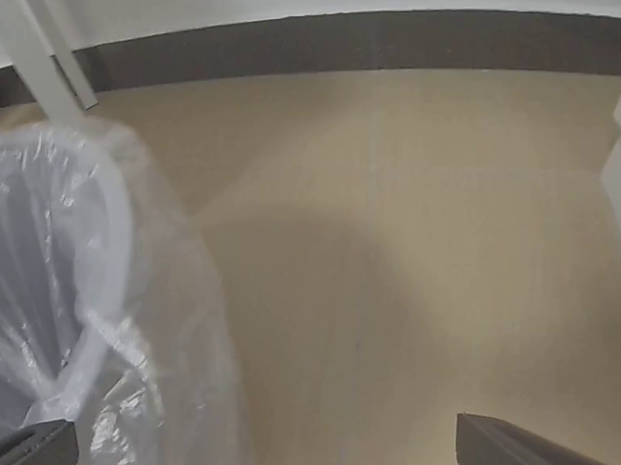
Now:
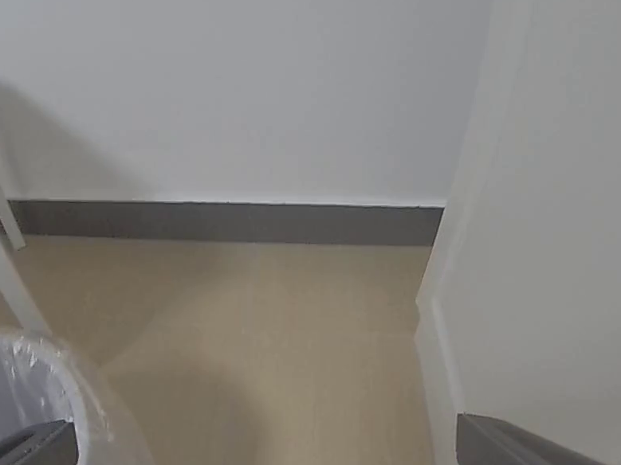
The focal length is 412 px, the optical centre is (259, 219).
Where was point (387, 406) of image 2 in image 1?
[578, 263]
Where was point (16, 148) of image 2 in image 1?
out of view
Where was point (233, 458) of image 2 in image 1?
[372, 332]
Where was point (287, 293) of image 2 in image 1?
[426, 122]
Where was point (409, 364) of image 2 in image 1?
[599, 209]
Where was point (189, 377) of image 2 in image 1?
[304, 227]
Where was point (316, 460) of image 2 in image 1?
[489, 336]
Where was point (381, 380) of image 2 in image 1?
[566, 228]
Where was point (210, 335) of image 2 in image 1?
[330, 174]
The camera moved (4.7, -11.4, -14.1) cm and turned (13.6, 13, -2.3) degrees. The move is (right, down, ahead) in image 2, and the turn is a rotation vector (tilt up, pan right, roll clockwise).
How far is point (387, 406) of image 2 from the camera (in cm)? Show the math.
In image 1: (578, 263)
Lens distortion: too large to triangulate
Estimated depth ≈ 50.6 cm
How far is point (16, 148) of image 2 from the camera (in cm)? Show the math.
In image 1: out of view, so can't triangulate
Estimated depth ≈ 68.4 cm
